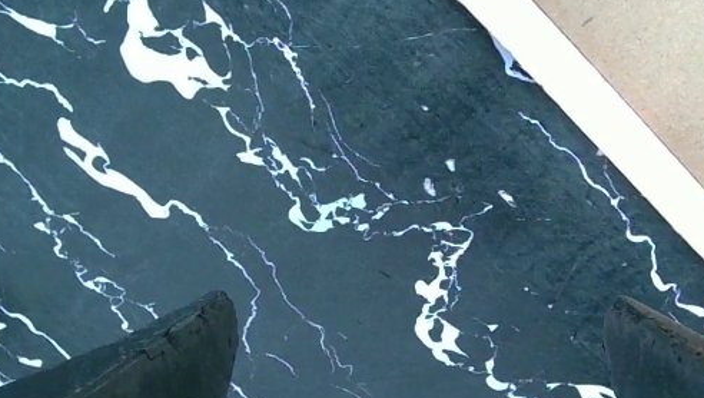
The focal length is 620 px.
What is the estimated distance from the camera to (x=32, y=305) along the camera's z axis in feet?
0.938

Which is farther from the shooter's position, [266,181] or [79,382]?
[266,181]

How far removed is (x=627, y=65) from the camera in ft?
0.626

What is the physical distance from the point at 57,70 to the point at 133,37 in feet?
0.111

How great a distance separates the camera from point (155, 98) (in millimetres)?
236

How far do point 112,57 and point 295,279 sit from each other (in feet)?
0.345

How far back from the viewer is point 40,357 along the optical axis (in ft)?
0.973

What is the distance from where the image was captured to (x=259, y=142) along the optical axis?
23.4 centimetres

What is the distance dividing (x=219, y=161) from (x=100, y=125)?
0.046 meters

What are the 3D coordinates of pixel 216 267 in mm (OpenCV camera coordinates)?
(-54, 28, 259)

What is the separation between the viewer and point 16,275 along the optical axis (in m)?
0.281

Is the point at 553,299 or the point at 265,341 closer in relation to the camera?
the point at 553,299

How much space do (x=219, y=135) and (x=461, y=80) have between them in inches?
3.58

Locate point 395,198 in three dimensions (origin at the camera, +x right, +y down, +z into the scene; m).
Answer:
(0.017, 0.000, 0.232)

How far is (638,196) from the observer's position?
8.36 inches

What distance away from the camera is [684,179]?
0.191 m

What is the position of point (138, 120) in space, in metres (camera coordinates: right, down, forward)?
(-0.078, -0.028, 0.241)

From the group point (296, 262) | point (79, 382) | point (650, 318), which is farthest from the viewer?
point (296, 262)

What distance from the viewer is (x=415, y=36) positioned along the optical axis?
208 mm

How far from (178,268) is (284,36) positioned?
0.107 meters

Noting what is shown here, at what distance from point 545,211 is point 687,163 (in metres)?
0.051

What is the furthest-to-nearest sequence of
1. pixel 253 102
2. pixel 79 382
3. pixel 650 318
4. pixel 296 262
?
pixel 296 262, pixel 253 102, pixel 650 318, pixel 79 382
